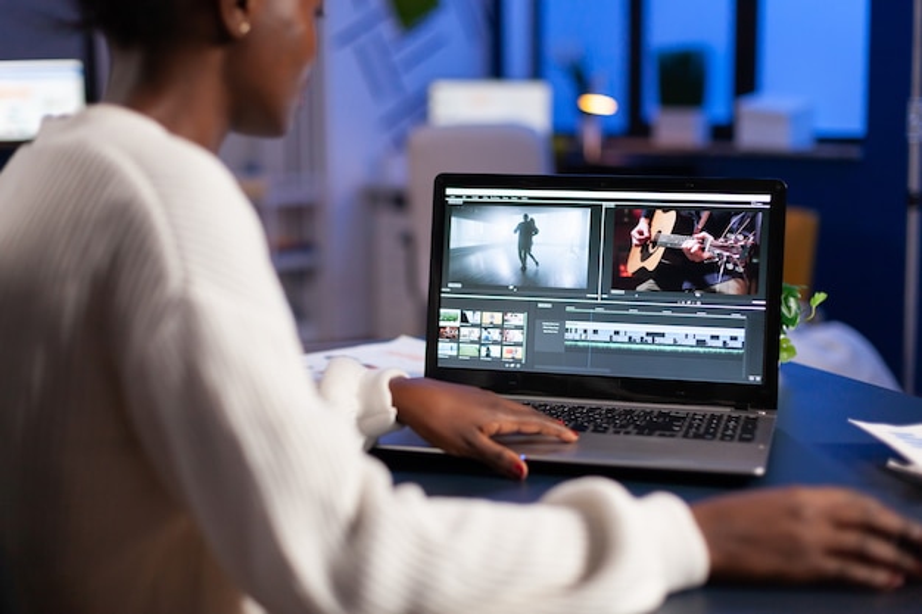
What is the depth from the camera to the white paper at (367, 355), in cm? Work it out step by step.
Edge pixels: (305, 358), (424, 356)
True size across the line of sight: about 16.9 cm
Apparent size = sqrt((424 - 305)^2 + (358 - 356)^2) = 119 px
Focal length: about 1280 px
Depth = focal length * true size / apparent size = 1280 * 16.9 / 119 = 181.8 cm
